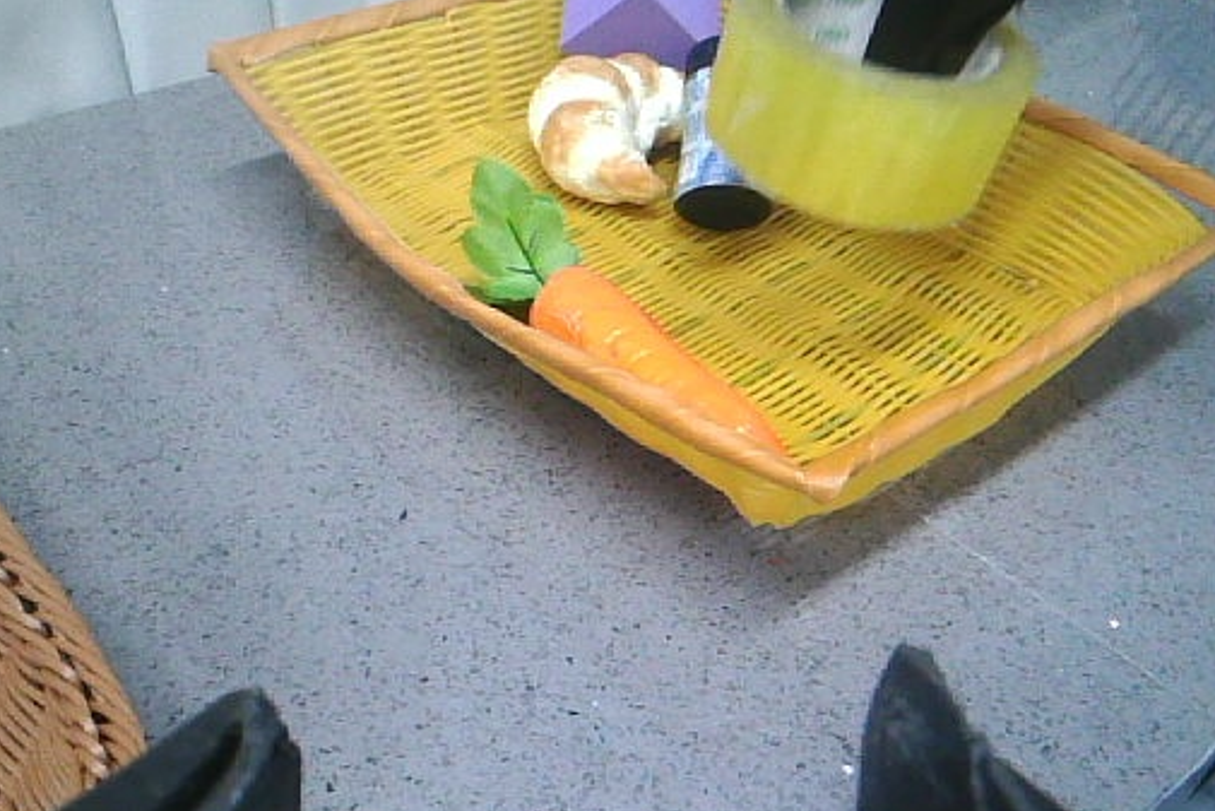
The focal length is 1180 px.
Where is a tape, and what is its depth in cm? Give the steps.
Location: (860, 145)
Endpoints: (711, 98), (1010, 135)
Apparent size = sqrt((1010 - 711)**2 + (135 - 98)**2) = 301 px
Real size ~ 10.4 cm
Distance from the camera = focal length * real size / apparent size = 1180 * 10.4 / 301 = 40.8 cm
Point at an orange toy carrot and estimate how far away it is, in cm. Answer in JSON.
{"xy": [523, 253], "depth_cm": 49.1}
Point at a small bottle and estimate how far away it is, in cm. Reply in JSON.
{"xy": [715, 198], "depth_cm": 54.3}
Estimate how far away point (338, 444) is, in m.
0.46
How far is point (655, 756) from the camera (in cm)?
36.1
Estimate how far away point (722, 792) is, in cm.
35.2
